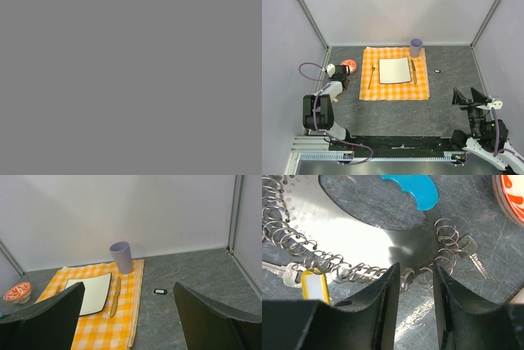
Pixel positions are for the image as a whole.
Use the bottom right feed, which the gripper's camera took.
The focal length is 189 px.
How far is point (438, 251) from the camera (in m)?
0.200
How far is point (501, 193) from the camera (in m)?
0.149
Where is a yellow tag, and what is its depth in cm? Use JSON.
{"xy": [314, 284], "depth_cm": 18.7}
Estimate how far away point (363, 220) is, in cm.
19.2
